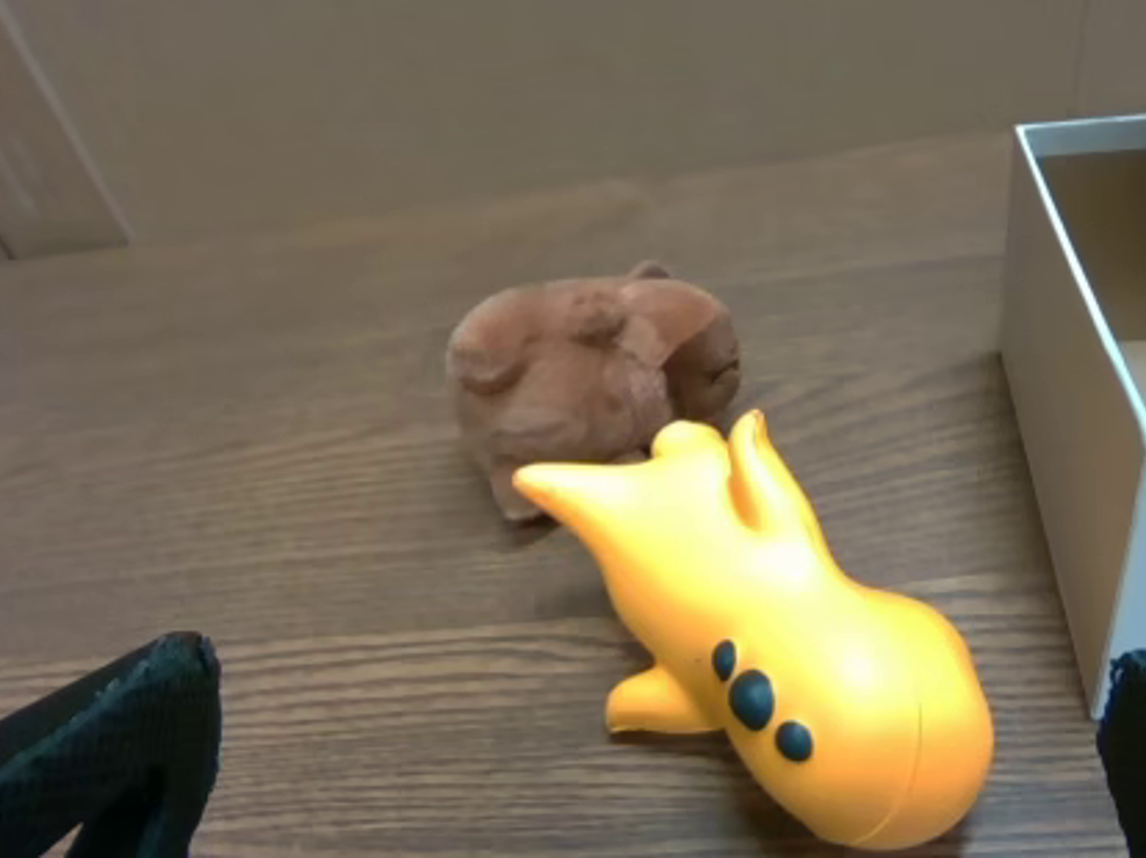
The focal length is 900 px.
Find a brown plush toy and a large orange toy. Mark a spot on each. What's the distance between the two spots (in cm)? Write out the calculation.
Brown plush toy: at (596, 358), depth ≈ 32.7 cm
Large orange toy: at (817, 665), depth ≈ 20.4 cm
Difference in the image plane ≈ 9.3 cm
Depth difference = 32.7 − 20.4 = 12.3 cm
Distance = √(difference in the image plane² + depth difference²) = √(9.3² + 12.3²) = 15.4 cm
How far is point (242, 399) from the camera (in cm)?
45.8
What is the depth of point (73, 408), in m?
0.48
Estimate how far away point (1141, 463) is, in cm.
19.7
